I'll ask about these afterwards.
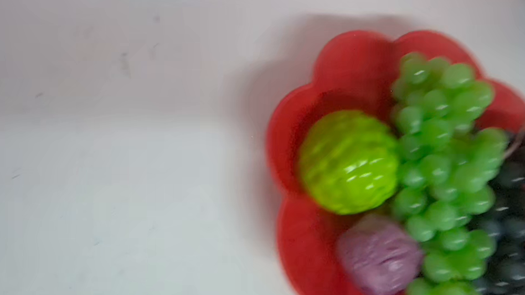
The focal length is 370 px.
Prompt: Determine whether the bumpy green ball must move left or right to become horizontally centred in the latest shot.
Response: Left

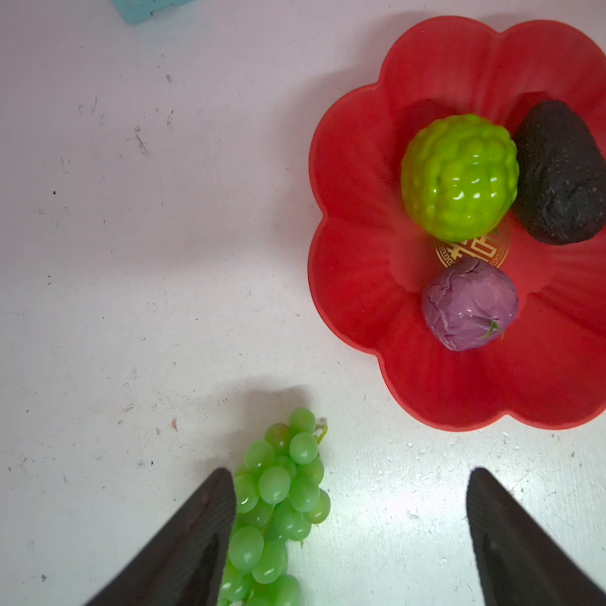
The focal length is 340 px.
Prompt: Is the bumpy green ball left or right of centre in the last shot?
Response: Right

